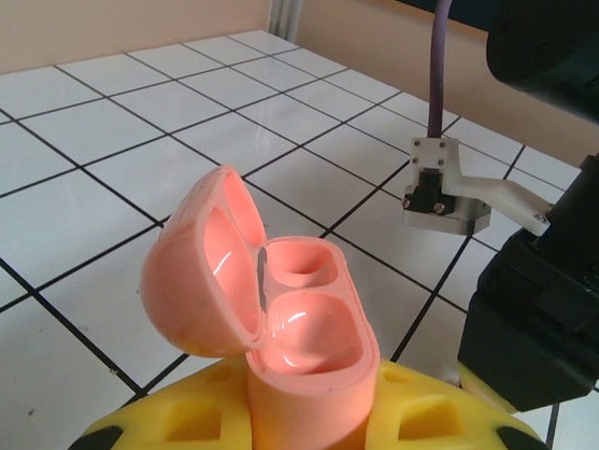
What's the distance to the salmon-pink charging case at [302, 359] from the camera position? 7.1 centimetres
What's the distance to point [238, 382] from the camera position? 7.4 centimetres
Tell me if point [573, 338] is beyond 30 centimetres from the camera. no
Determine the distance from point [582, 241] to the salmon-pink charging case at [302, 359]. 16.9 centimetres
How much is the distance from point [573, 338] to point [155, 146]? 36.8 centimetres
